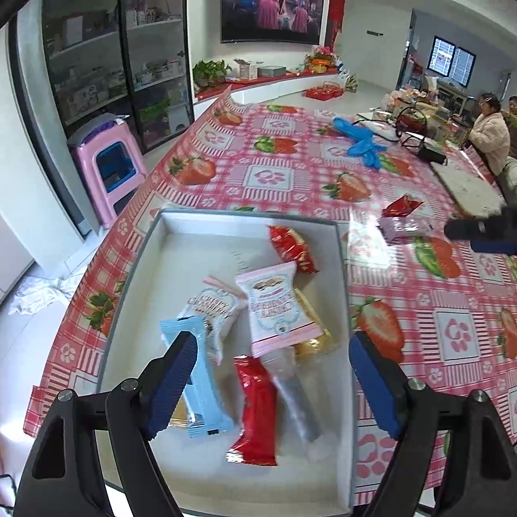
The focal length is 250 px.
If the lens is focused on the small red packet at (288, 243), should I tell the photographer to turn the focus nearer or farther to sharpen the red candy at (253, 448)? Format: JSON

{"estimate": "nearer"}

Rebuilding this photo as paper cutout layers, should the small red packet at (288, 243) be placed behind the red candy at (253, 448)? Format: JSON

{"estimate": "yes"}

